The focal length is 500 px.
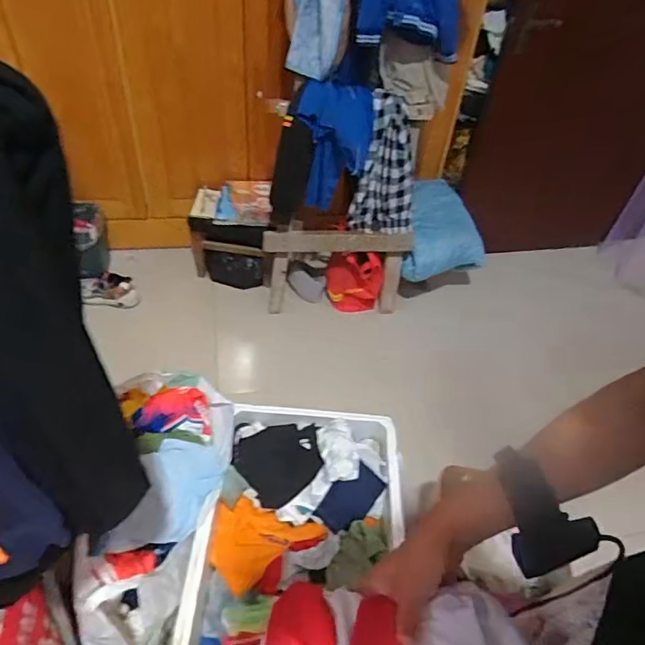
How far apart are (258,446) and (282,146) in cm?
86.0

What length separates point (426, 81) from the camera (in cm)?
153.6

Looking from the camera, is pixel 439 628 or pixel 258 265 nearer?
pixel 439 628

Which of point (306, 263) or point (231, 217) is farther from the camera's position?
point (306, 263)

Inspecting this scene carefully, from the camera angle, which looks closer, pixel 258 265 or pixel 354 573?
pixel 354 573

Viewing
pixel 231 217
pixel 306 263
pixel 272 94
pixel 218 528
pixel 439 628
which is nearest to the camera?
pixel 439 628

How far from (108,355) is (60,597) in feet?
3.371

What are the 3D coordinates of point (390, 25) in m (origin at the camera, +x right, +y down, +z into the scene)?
(0.192, -0.840, 1.421)

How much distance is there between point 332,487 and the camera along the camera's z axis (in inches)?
45.01

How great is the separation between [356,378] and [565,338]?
3.105 feet

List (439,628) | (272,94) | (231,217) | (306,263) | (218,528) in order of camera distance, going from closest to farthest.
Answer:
(439,628) < (218,528) < (272,94) < (231,217) < (306,263)

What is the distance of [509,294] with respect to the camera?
2188mm

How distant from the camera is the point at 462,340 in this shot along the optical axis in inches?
84.04

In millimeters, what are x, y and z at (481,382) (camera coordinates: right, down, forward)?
(678, 257, 2145)

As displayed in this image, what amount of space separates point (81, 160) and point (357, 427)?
1.362 metres

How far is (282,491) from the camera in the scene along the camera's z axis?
3.839 feet

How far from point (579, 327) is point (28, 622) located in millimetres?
2176

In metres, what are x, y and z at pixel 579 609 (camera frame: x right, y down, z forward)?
(0.243, 0.272, 0.478)

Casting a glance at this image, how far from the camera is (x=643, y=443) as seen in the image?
410 mm

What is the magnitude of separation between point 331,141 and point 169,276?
2.997 feet

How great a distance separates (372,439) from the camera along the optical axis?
1292 millimetres

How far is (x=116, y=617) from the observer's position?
39.95 inches

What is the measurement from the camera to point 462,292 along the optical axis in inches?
82.34
